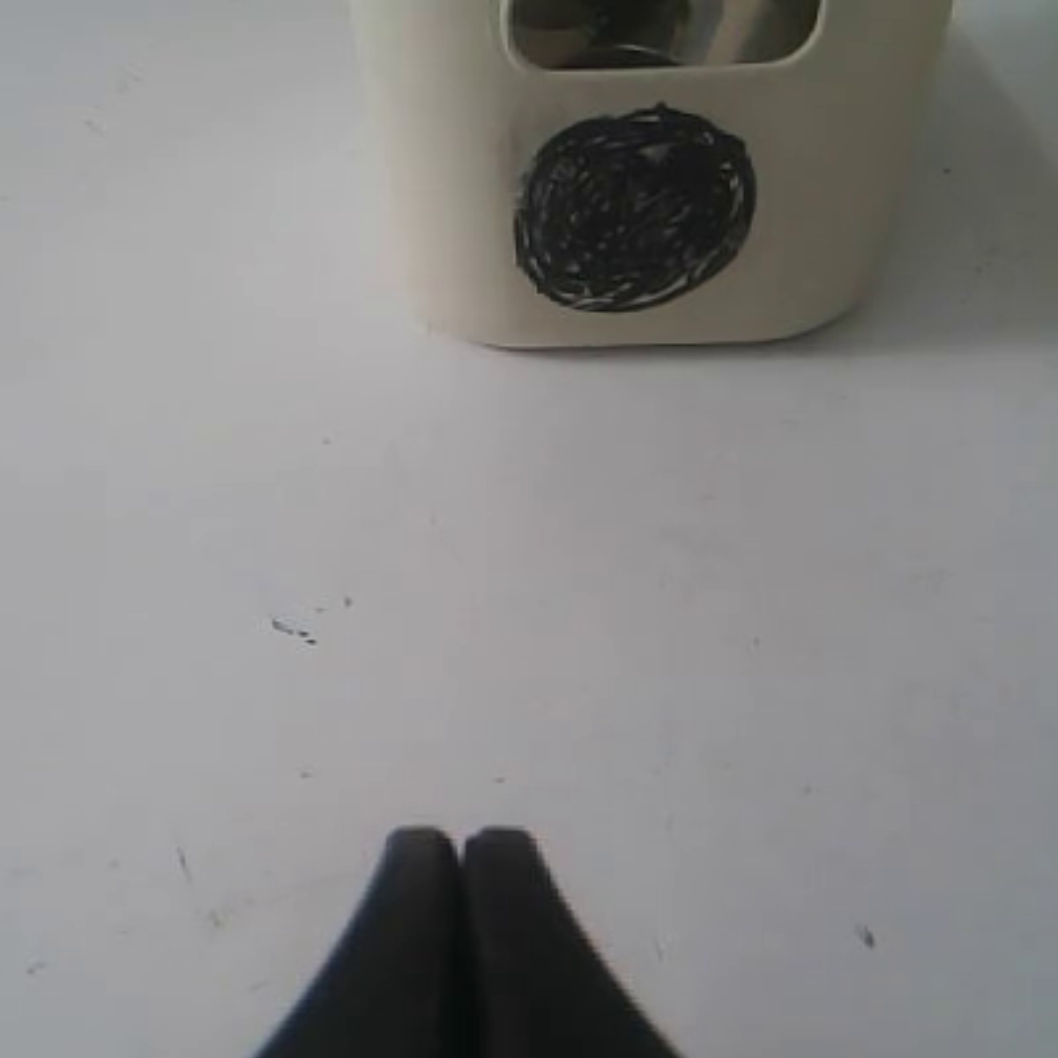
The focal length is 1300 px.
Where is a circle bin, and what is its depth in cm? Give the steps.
Position in the image: (599, 186)
Endpoints: (387, 173), (903, 173)
Apparent size = 903 - 387 = 516 px
Physical size ~ 14.3 cm
Distance = focal length * physical size / apparent size = 1300 * 14.3 / 516 = 36.0 cm
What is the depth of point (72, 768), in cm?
29.0
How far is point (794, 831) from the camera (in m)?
0.270
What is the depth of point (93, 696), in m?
0.305
